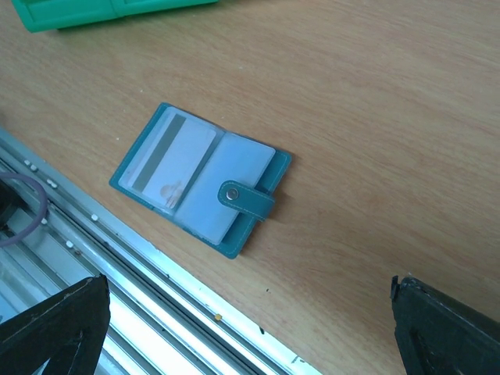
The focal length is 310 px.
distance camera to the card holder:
10.9 inches
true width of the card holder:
3.9 inches
